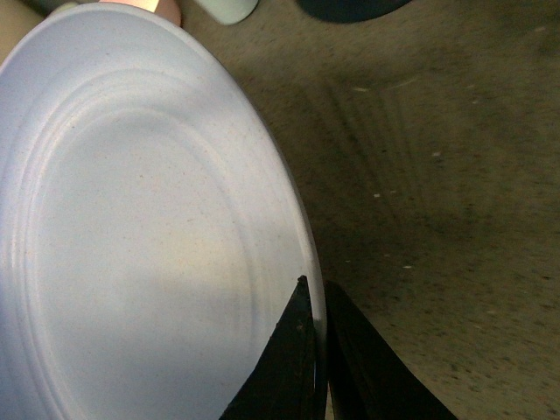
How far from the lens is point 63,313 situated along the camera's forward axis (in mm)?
175

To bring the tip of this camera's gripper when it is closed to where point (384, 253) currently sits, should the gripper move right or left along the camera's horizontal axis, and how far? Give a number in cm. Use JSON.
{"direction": "right", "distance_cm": 6.2}

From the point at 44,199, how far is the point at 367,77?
0.246 meters

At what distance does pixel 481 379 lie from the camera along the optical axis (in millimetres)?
200

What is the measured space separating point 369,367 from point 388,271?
0.563ft

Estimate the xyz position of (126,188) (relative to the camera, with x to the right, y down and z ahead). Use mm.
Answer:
(-66, -11, 148)

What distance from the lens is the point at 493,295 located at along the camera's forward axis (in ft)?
0.673

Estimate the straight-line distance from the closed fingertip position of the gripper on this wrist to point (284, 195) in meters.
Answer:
0.035

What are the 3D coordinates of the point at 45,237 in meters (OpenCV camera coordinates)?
(-0.124, 0.012, 0.183)

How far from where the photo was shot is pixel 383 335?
0.225 meters

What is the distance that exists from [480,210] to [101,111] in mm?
220

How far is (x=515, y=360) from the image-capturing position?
0.195 metres

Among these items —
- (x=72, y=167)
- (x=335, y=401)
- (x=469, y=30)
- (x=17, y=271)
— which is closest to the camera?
(x=335, y=401)

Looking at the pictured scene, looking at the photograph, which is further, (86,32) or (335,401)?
(86,32)

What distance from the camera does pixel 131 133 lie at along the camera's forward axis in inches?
5.75

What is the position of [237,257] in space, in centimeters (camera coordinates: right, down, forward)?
(-1.5, 1.5, 12.0)

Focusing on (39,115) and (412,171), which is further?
(412,171)

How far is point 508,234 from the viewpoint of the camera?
0.209m

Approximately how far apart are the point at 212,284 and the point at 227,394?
0.038 meters

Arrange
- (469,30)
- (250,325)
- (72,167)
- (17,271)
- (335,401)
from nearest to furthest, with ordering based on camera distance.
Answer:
(335,401) → (250,325) → (72,167) → (17,271) → (469,30)

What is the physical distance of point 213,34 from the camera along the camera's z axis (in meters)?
0.395

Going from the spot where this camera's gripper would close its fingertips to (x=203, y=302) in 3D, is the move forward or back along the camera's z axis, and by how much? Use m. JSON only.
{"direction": "forward", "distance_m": 0.027}

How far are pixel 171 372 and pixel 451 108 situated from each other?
0.795 feet

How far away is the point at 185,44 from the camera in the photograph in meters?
0.100

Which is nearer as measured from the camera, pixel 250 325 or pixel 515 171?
pixel 250 325

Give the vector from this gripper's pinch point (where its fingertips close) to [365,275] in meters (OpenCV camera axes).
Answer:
(0.050, 0.019, 0.136)

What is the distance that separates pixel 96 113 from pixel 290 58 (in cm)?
22.3
